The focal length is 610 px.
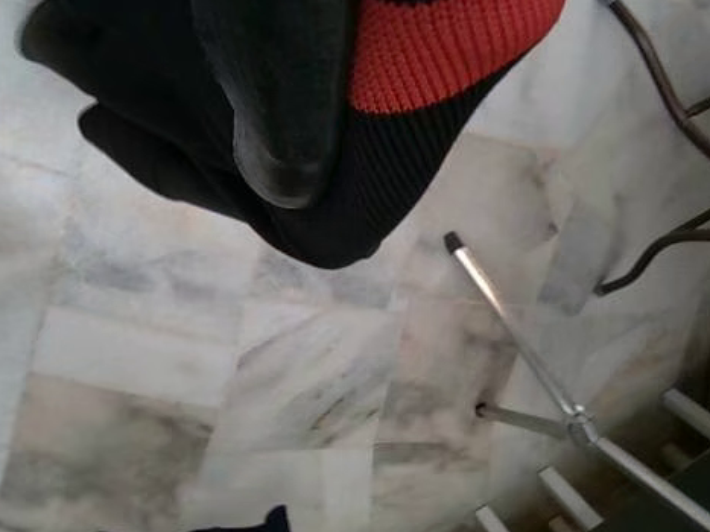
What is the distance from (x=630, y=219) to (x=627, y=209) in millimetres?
29

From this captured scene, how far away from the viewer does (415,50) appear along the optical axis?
0.062 metres

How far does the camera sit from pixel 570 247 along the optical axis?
1.156m

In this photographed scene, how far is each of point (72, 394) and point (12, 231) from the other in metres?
0.263

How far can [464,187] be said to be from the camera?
987mm

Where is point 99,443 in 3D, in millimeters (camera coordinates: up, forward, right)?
(-269, 908, -388)

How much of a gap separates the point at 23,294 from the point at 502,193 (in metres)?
0.740

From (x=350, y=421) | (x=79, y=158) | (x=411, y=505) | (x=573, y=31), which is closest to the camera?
(x=79, y=158)

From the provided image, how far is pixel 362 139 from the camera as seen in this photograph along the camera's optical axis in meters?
0.069

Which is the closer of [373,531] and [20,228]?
[20,228]

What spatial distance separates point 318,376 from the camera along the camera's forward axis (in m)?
1.041

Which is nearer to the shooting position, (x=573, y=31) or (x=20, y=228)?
(x=20, y=228)

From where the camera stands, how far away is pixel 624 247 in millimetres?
1229

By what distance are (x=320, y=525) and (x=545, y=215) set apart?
2.436 ft

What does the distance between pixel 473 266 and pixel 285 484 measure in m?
0.528

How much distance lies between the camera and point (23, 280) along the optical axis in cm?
75.4

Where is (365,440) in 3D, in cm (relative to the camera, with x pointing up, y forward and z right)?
(-33.0, 116.9, 1.8)

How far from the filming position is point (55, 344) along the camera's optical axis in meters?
0.809

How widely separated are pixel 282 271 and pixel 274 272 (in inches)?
0.48

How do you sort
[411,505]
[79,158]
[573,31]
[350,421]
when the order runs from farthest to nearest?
[411,505] > [350,421] > [573,31] > [79,158]

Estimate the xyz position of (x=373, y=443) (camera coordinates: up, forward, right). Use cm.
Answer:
(-33.9, 118.3, 3.3)

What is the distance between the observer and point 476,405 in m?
1.269

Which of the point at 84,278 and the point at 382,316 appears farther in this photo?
the point at 382,316
